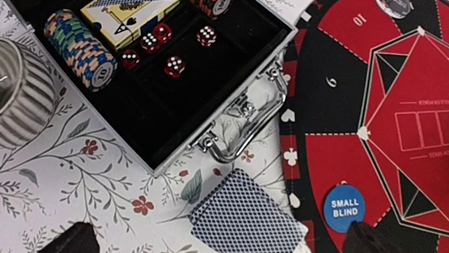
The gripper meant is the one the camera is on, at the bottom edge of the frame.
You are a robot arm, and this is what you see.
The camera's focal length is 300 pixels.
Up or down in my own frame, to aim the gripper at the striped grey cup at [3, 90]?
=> Down.
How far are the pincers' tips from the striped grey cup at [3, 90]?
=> Roughly 302 mm.
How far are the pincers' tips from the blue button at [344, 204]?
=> Roughly 222 mm.
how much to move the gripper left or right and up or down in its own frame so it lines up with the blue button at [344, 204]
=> 123 mm to the right; 130 mm down.
